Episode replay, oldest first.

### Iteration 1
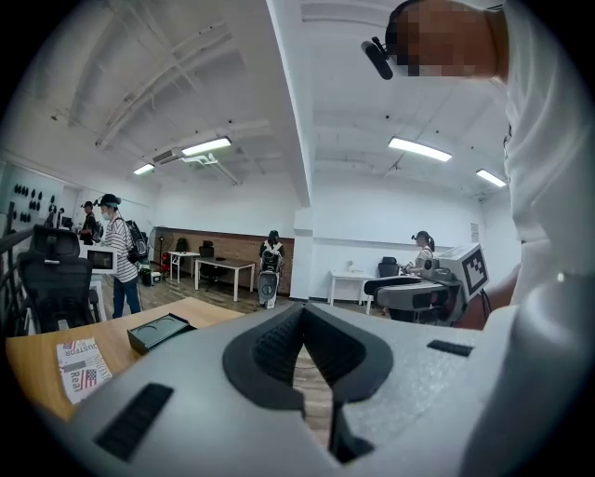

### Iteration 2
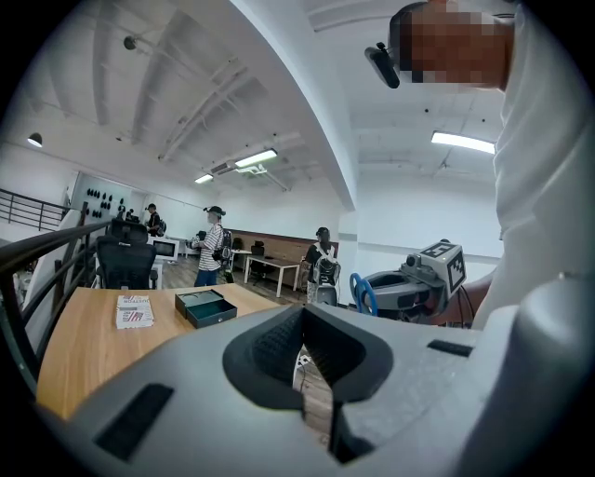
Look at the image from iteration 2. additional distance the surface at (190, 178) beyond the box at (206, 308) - 3.94 m.
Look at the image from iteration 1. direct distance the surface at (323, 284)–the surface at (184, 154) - 4.13 m.
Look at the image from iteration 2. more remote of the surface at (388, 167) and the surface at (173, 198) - The surface at (173, 198).
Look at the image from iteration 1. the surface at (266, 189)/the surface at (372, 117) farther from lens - The surface at (266, 189).
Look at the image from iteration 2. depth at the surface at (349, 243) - 2.95 m.
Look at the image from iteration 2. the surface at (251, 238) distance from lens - 4.52 m.
